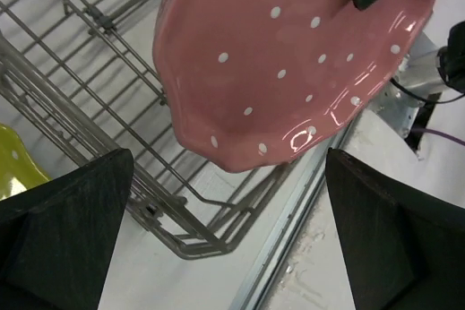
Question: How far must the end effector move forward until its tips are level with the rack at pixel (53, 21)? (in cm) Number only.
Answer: 23

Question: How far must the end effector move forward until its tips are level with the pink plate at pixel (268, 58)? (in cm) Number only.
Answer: 6

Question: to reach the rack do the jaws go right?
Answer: no

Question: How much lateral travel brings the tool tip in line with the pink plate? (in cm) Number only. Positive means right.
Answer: 2

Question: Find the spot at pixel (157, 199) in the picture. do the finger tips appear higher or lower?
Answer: higher

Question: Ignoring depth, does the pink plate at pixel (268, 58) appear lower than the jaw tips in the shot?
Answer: no

